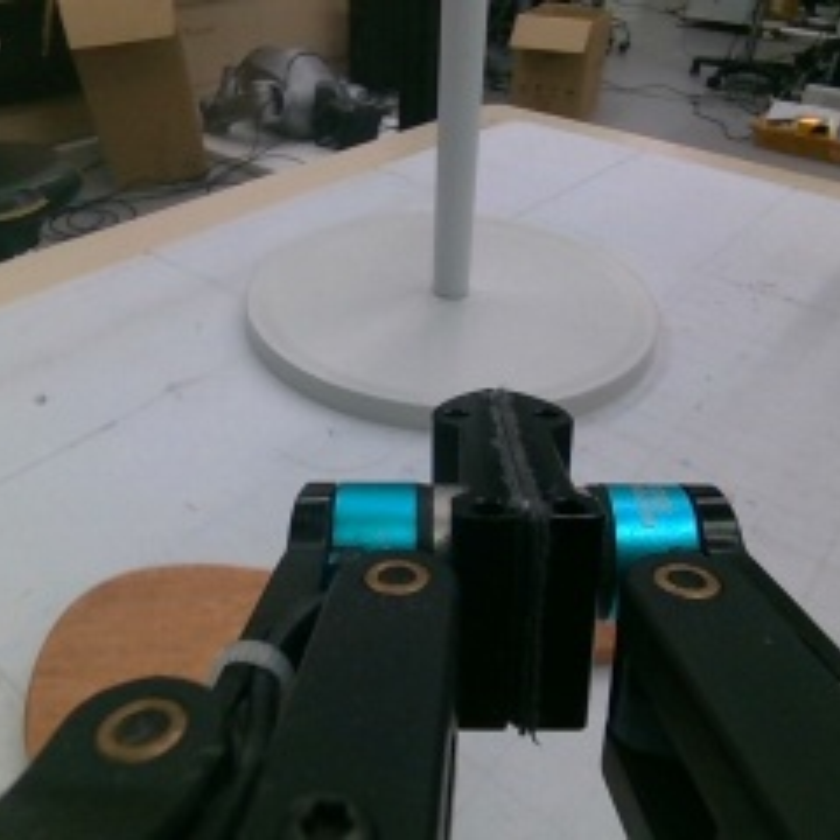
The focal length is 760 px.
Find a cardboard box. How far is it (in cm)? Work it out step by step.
Position in the image: (558, 82)
Opposite edges: (513, 50), (600, 65)
Size in the image = sqrt((600 - 513)^2 + (65 - 50)^2) = 88 px
Real size: about 33.2 cm
Depth = focal length * real size / size in the image = 760 * 33.2 / 88 = 286.7 cm
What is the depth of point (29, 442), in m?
0.301
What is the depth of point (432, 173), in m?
0.570
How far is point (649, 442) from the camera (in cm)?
31.5
